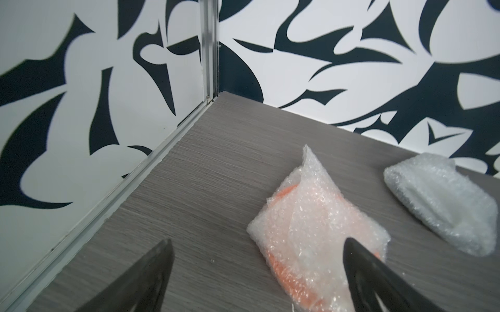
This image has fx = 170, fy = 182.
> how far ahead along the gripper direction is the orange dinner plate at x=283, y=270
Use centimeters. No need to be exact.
It's 5 centimeters.
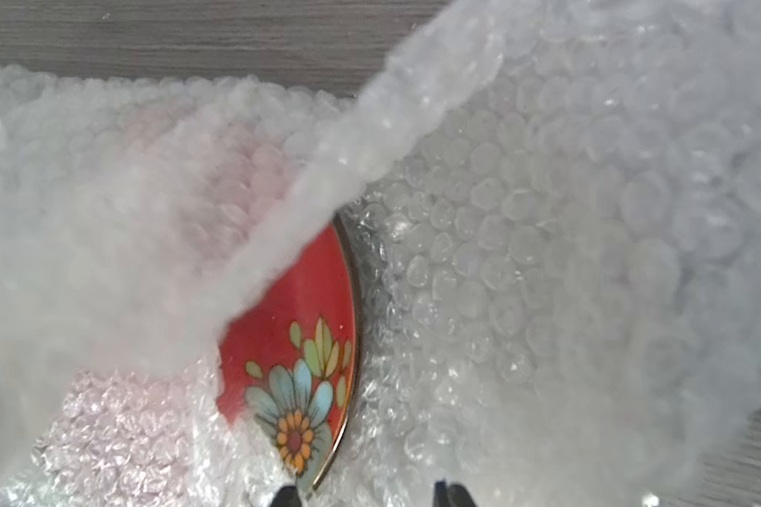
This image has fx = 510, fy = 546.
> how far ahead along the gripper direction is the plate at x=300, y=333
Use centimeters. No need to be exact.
It's 6 centimeters.
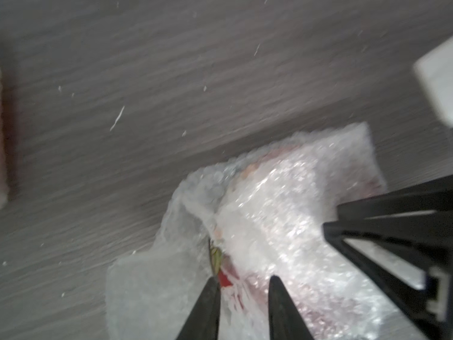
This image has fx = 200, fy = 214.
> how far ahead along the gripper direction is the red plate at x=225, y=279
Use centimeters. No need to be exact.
It's 4 centimeters.
